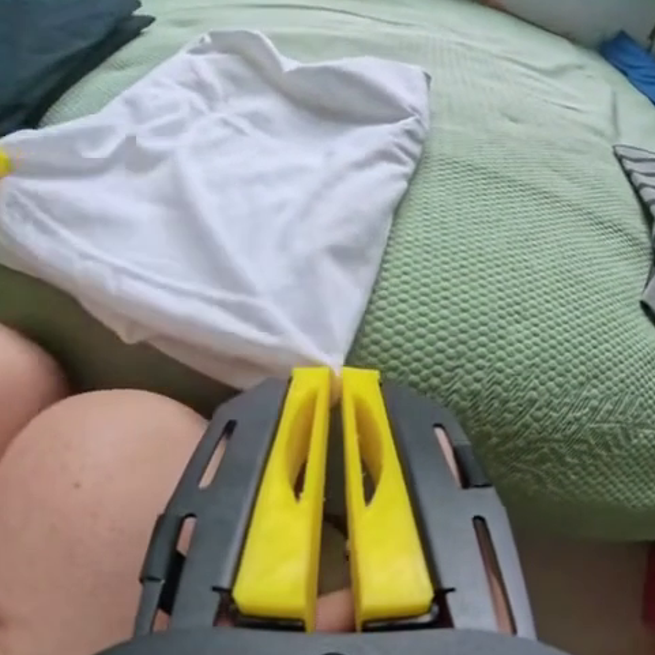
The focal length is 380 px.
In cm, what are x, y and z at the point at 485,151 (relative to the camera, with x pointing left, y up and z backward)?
(-14.8, 17.3, -33.0)

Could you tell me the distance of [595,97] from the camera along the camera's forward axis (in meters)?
0.573

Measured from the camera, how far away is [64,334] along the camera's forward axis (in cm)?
22.1

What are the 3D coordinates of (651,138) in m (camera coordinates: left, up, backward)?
(-0.628, 0.404, -0.541)

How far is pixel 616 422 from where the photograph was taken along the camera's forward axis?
8.43 inches

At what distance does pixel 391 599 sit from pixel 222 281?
180mm

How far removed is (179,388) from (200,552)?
17.4 cm

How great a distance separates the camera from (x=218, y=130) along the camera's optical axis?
291 millimetres

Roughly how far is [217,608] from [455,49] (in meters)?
0.736

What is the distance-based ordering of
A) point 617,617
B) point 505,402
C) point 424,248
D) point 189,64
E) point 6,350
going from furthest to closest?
point 617,617 > point 189,64 > point 424,248 > point 505,402 > point 6,350

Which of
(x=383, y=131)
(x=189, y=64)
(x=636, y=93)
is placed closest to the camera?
(x=383, y=131)

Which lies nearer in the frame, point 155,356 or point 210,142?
point 155,356

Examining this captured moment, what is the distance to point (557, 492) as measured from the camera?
21.4 cm

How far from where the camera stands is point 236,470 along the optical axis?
7.9 cm

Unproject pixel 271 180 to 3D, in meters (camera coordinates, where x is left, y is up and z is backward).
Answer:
(0.040, 0.104, -0.259)

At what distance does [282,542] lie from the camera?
0.210 ft

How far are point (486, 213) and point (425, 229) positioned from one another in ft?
0.217

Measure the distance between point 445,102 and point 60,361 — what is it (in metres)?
0.445

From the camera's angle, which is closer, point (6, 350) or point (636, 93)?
point (6, 350)

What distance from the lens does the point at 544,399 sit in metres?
0.213

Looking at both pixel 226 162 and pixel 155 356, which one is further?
pixel 226 162

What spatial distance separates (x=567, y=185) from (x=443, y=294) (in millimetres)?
231

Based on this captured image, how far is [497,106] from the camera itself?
0.404 metres
